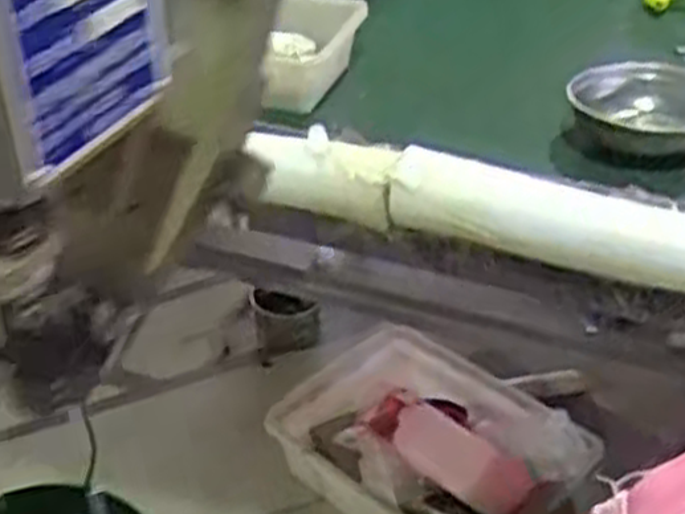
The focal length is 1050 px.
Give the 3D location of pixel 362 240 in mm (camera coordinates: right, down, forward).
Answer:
(20, -17, 1095)

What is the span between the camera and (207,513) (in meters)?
1.903

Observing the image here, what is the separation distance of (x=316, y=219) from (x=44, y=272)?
0.769 metres

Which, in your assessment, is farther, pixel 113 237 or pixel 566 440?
pixel 566 440

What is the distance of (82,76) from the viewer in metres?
0.319

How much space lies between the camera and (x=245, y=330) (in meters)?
2.287

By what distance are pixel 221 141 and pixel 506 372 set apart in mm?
1808

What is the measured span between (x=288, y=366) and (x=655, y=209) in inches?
55.02

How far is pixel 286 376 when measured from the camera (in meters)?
2.353

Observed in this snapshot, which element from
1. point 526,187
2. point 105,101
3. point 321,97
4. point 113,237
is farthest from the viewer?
point 321,97

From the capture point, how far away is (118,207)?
405 mm

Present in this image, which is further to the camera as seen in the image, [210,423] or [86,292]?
[210,423]

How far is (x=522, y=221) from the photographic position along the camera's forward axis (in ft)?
3.281

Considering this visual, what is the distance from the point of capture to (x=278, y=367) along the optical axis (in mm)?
2336

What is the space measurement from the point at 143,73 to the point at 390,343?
1.875 meters

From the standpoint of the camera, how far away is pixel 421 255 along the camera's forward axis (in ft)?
3.571

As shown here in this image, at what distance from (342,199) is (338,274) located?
105.1cm

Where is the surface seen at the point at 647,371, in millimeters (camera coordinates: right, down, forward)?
(575, 219, 2083)

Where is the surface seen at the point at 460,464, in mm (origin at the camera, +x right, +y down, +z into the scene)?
(196, 349, 1800)

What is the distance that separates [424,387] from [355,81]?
3.261 ft

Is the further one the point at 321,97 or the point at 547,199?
the point at 321,97

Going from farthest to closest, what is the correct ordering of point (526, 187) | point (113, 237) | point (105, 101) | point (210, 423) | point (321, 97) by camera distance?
1. point (210, 423)
2. point (321, 97)
3. point (526, 187)
4. point (113, 237)
5. point (105, 101)

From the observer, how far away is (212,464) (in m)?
2.045
